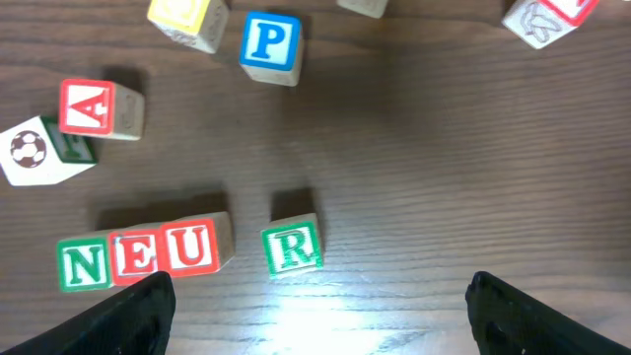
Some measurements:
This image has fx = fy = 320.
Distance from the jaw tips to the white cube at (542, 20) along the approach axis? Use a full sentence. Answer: The axial distance from the jaws to the white cube at (542, 20) is 12.6 cm.
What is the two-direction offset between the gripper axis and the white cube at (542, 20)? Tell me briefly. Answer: You'd move 12.5 cm to the right and 7.3 cm up.
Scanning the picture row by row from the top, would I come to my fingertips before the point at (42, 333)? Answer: Yes.
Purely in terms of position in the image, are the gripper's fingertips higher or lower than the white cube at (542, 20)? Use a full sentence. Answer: The gripper's fingertips are lower in the image.
